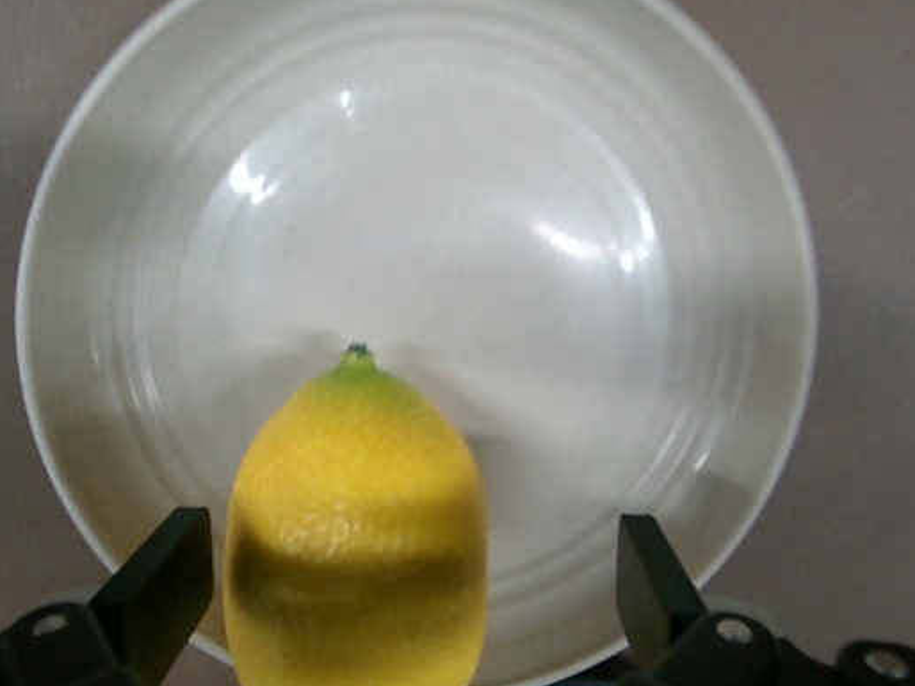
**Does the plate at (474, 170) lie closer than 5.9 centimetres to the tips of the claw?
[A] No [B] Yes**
A

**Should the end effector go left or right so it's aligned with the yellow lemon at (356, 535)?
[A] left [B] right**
A

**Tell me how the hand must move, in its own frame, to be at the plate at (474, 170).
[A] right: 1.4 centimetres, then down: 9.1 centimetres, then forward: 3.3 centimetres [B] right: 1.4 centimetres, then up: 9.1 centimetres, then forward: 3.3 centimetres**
B

